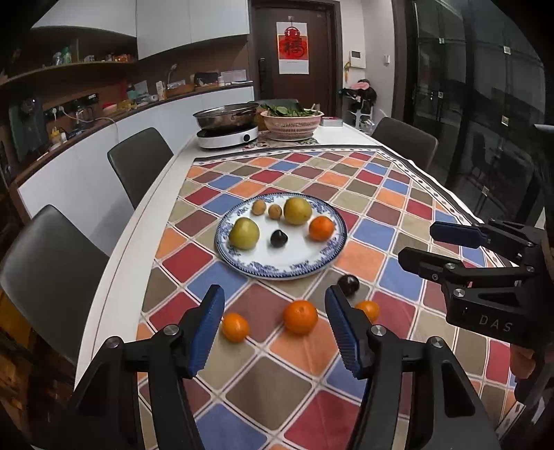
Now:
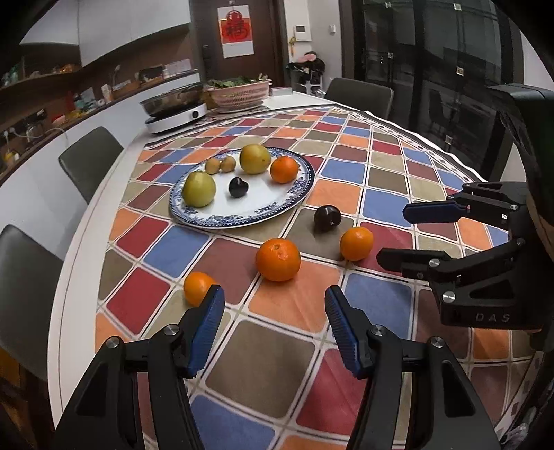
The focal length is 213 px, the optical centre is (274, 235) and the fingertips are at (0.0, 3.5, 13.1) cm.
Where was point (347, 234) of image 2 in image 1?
[359, 306]
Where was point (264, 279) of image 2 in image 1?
[285, 328]
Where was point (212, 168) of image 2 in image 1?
[258, 209]
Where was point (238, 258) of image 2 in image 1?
[268, 306]
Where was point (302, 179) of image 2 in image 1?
[335, 240]
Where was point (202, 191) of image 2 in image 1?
[247, 238]
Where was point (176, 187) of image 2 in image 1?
[223, 222]
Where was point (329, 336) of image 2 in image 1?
[324, 380]
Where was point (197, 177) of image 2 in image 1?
[244, 225]
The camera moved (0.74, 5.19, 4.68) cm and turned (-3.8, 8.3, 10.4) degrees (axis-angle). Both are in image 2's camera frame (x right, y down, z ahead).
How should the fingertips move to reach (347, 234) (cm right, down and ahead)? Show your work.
Match in image 1: (359, 306)
Lens distortion: too large to triangulate
Depth by eye ≈ 19.2 cm
Right of the camera ≈ 6.8 cm
Down from the camera ≈ -0.1 cm
From the fingertips = (right, down, depth) − fingertips = (6.8, -0.1, 19.2) − (0.0, 3.5, 13.1) = (6.8, -3.6, 6.1) cm
Between the fingers? no
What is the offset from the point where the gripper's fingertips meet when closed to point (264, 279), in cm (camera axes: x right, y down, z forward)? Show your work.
Match in image 1: (285, 328)
Lens distortion: too large to triangulate
Depth by eye ≈ 19.7 cm
Right of the camera ≈ -1.0 cm
Down from the camera ≈ 4.2 cm
From the fingertips = (right, down, depth) − fingertips = (-1.0, 4.2, 19.7) − (0.0, 3.5, 13.1) = (-1.0, 0.7, 6.6) cm
Between the fingers? no
